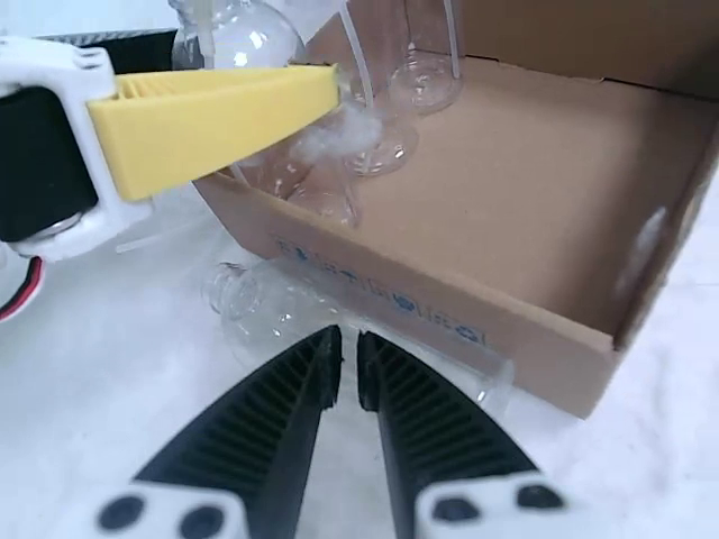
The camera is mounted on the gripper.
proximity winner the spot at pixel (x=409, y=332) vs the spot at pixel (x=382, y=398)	The spot at pixel (x=382, y=398).
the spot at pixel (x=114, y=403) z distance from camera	7.8 in.
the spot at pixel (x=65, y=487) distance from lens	7.2 in.
